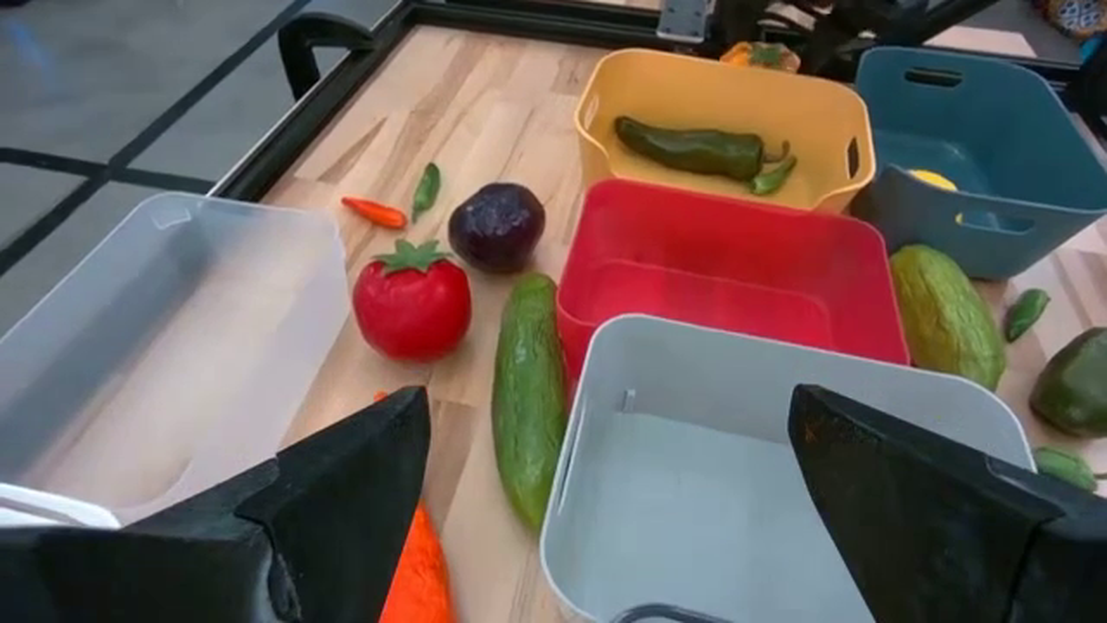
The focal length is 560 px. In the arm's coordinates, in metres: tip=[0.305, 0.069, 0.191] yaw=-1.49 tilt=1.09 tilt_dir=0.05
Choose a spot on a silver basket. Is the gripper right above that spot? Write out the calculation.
Silver basket: at (760, 468)
Going straight down, the gripper lands at: (574, 597)
Offset right in the picture ≈ 0.111 m
Offset up in the picture ≈ 0.089 m
Picture right, in the arm's axes = (cos(yaw), sin(yaw)) = (cos(-1.49), sin(-1.49)) = (0.081, -0.997)
Picture up, in the arm's axes = (-sin(yaw), cos(yaw)) = (0.997, 0.081)
Move = offset right · picture right + offset up · picture up = 0.111 · (0.081, -0.997) + 0.089 · (0.997, 0.081) = (0.098, -0.103) m
Target = tip + move = (0.305, 0.069) + (0.098, -0.103) = (0.403, -0.034) m
Length of the move = √(0.098² + (-0.103)²) = 0.142 m
Lined up (within 0.02 m)? 0.142 ≥ 0.02, so no
